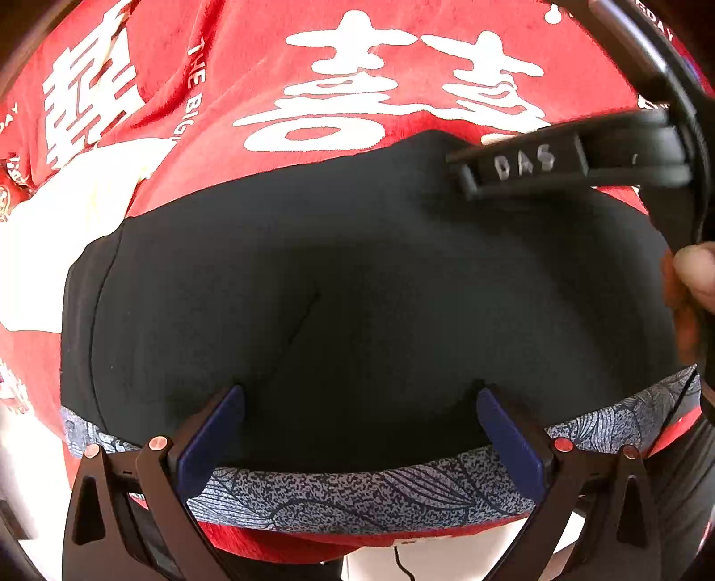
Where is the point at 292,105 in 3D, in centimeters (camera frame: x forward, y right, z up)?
(23.4, -7.3, 21.5)

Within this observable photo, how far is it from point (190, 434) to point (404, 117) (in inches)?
10.39

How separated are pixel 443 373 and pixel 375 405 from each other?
30 millimetres

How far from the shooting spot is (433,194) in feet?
0.421

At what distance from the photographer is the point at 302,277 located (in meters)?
0.119

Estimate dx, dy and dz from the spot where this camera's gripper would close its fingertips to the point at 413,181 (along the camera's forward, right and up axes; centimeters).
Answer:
(0.1, 2.8, 9.9)

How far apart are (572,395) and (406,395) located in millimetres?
85

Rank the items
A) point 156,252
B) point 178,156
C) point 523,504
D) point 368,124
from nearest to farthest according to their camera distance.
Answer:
1. point 523,504
2. point 156,252
3. point 368,124
4. point 178,156

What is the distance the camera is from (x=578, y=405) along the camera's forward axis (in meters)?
0.098

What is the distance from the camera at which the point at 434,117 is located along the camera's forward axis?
0.663 ft

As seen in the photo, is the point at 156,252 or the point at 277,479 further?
the point at 156,252

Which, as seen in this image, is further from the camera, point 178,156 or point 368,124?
point 178,156

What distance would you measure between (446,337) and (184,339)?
120 millimetres

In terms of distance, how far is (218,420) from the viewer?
0.270ft

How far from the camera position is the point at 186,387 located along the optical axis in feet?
0.348

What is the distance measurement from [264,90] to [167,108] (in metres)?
0.184

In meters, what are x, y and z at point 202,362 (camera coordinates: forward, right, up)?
(0.109, -0.071, -0.026)

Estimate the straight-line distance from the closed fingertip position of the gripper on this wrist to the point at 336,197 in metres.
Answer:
0.089

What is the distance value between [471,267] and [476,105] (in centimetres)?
23.3

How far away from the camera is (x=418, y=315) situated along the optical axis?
0.370 ft

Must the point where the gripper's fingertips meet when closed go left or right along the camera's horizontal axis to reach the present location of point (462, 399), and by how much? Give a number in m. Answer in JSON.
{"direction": "right", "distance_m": 0.042}

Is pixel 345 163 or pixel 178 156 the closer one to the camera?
pixel 345 163

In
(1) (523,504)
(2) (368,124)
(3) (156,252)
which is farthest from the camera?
(2) (368,124)

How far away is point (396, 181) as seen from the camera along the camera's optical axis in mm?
132

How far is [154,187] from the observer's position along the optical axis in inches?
8.65

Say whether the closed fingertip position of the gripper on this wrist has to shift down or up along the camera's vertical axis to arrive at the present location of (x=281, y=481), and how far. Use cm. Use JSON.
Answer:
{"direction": "down", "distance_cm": 3.9}

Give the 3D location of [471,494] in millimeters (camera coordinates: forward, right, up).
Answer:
(92, 48, -82)
